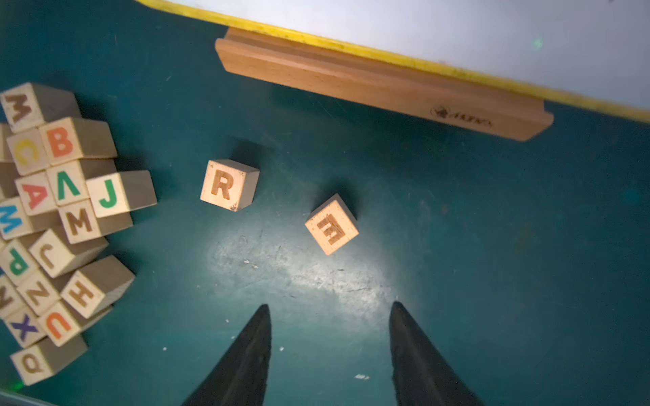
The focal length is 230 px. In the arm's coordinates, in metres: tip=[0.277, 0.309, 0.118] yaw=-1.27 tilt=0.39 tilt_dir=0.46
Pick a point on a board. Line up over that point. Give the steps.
Board: at (458, 28)
Where the gripper would land: (338, 246)
Gap right in the picture ~ 0.064 m
Gap up in the picture ~ 0.132 m
Picture right, in the arm's axes = (cos(yaw), sin(yaw)) = (cos(-1.27), sin(-1.27)) = (0.296, -0.955)
Picture up, in the arm's axes = (-sin(yaw), cos(yaw)) = (0.955, 0.296)
Move = gap right * picture right + gap up * picture up = 0.064 * (0.296, -0.955) + 0.132 * (0.955, 0.296) = (0.145, -0.022) m
New position = tip + move = (0.277, 0.309) + (0.145, -0.022) = (0.422, 0.287) m
Distance to move = sqrt(0.145**2 + (-0.022)**2) = 0.147 m
Lined up already (within 0.02 m)? 0.147 >= 0.02, so no
